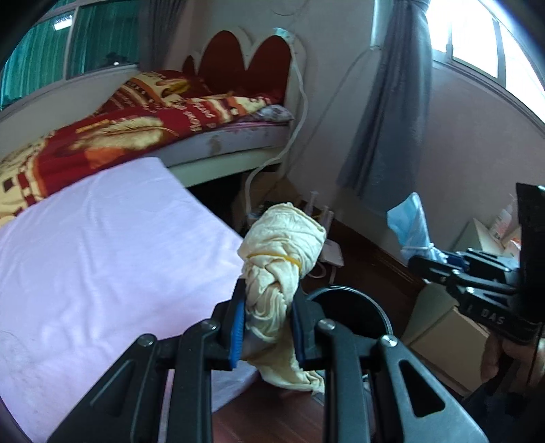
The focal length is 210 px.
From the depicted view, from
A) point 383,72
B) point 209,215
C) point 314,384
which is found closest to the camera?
point 314,384

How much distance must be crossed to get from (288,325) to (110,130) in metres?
0.692

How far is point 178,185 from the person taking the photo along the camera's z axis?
0.371m

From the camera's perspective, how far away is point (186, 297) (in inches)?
7.61

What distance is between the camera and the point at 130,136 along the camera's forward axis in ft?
1.524

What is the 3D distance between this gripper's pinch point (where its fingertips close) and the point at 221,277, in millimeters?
101

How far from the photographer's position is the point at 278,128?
888 mm

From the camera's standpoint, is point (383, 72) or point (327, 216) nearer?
point (383, 72)

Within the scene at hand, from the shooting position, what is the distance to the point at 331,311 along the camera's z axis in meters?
0.521

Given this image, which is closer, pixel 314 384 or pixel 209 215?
pixel 314 384

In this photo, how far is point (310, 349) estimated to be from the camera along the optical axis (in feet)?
0.221

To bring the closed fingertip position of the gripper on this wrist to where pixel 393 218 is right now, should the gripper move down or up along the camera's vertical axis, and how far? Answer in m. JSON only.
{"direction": "up", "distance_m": 0.047}

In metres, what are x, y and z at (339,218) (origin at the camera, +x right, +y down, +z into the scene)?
(0.369, -0.069, 1.007)

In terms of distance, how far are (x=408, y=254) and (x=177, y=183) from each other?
39.1 cm

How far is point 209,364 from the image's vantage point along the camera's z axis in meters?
0.063

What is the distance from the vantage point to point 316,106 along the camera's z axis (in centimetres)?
84.2

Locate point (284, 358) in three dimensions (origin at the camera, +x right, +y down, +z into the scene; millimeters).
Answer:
(10, 71, 102)

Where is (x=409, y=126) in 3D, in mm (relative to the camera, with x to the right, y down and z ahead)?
(441, -325, 469)

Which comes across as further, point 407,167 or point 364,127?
point 364,127

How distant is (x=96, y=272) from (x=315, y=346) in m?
0.264

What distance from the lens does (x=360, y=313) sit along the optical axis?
47.5 centimetres

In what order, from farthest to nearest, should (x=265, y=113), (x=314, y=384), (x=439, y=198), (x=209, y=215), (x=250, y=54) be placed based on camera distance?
1. (x=250, y=54)
2. (x=265, y=113)
3. (x=439, y=198)
4. (x=209, y=215)
5. (x=314, y=384)

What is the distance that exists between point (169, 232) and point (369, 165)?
0.672 meters

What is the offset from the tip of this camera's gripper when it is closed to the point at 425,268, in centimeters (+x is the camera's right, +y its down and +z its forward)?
(13.8, -0.3, 1.0)

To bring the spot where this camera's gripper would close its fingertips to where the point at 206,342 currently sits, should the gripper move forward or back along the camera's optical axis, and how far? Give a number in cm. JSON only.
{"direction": "back", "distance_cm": 6.2}

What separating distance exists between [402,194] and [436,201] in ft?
0.744

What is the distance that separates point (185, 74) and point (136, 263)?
1570 mm
